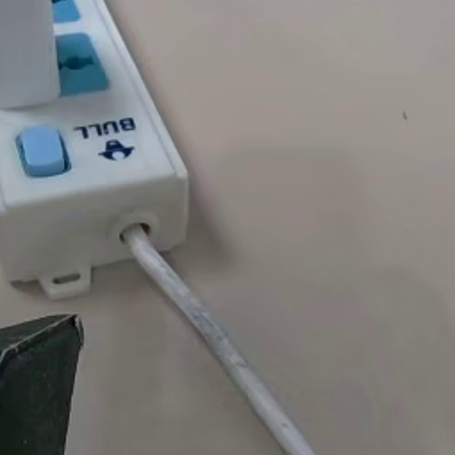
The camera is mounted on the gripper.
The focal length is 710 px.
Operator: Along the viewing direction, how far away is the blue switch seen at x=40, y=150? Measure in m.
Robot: Around 0.186 m.
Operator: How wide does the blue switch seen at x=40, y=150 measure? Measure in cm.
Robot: roughly 1.2 cm
